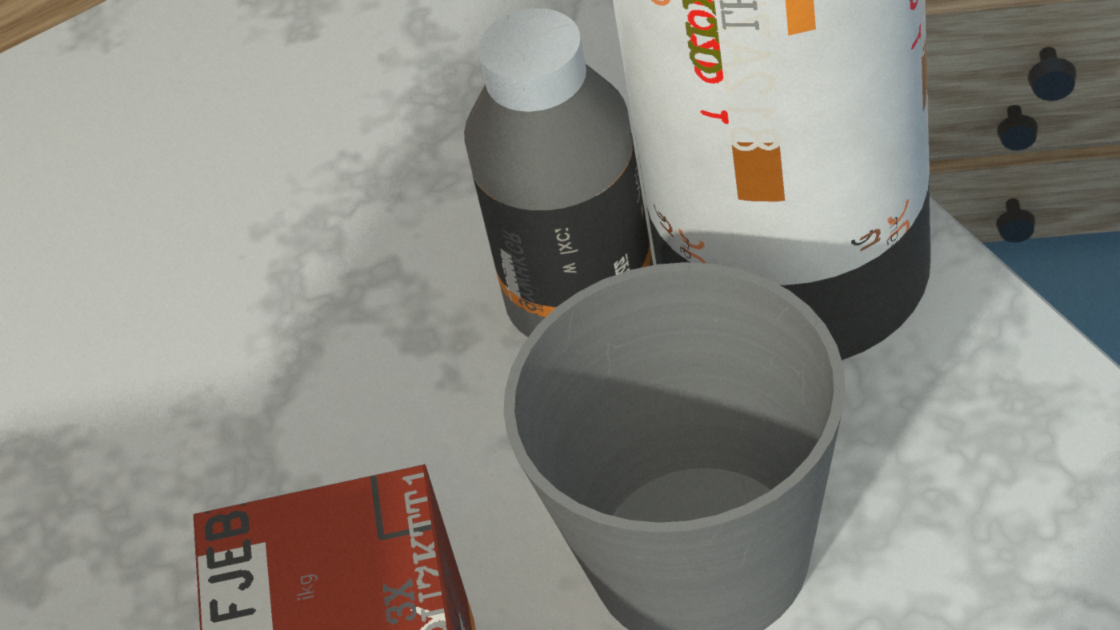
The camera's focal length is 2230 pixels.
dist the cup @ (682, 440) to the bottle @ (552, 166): 3.6 in
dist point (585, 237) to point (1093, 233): 40.7 in
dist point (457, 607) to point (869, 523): 5.2 in
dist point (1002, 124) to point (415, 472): 39.6 in
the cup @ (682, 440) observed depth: 26.1 in
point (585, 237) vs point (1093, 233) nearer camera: point (585, 237)
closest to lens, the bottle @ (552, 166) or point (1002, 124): the bottle @ (552, 166)
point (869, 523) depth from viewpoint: 25.7 in
